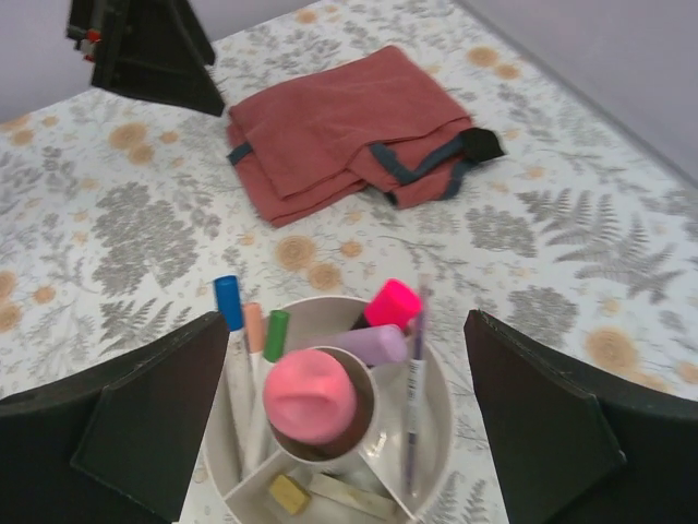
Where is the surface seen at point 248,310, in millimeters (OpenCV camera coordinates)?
(-62, 27, 262)

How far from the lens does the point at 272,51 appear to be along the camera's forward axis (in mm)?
575

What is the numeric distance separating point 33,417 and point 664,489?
89mm

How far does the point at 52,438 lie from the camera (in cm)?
6.4

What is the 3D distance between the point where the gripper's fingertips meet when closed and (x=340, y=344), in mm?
126

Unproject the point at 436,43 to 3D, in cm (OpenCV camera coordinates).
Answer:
(11.4, -29.2, 55.7)

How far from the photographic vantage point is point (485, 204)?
0.43 m

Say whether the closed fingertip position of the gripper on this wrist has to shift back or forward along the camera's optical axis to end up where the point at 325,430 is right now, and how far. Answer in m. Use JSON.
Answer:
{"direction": "forward", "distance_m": 0.045}

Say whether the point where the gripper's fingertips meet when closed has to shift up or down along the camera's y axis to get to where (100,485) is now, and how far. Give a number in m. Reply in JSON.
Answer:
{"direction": "down", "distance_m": 0.020}

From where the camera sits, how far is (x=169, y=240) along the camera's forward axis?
17.14 inches

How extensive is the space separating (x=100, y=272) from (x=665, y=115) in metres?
0.60

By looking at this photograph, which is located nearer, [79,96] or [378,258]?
[378,258]

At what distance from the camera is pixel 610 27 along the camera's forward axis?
0.45 m

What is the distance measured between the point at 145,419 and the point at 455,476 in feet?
0.92

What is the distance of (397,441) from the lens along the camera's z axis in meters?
0.31

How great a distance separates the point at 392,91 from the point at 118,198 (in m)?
0.33

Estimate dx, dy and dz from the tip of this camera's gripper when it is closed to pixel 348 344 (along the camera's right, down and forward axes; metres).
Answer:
(0.001, 0.029, 0.117)

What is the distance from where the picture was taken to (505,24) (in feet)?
1.88

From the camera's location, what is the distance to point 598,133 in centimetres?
46.1

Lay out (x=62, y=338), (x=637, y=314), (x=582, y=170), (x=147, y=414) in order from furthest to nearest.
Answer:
(x=582, y=170), (x=62, y=338), (x=637, y=314), (x=147, y=414)

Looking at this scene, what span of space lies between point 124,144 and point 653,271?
577mm

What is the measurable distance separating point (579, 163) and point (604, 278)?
136mm

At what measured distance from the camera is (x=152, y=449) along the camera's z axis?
0.10 m

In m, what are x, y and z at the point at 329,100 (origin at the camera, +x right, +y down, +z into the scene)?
(-0.021, -0.182, 0.469)

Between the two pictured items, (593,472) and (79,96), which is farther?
(79,96)

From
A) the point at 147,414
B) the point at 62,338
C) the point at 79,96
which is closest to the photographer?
the point at 147,414
